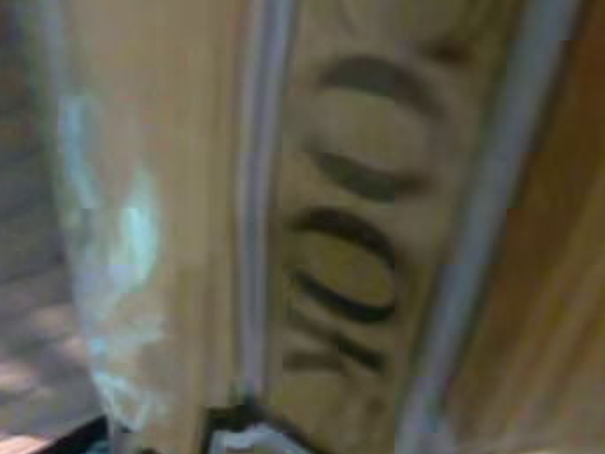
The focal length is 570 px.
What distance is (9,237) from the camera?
0.081m

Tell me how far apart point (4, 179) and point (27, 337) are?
0.027 metres

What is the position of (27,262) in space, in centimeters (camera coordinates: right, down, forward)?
(-3.6, 0.5, 8.3)

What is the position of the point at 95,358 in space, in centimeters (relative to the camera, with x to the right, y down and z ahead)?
(-3.0, 2.0, 9.0)

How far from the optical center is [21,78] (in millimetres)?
69

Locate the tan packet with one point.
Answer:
[358,244]

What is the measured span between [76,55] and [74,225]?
0.072 ft

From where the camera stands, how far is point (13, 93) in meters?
0.070

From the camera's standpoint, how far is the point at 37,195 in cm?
7.7

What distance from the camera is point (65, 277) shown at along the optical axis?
83 millimetres

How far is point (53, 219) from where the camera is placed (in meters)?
0.079

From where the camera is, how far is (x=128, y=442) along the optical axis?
0.082 metres

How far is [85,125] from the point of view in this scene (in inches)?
2.79
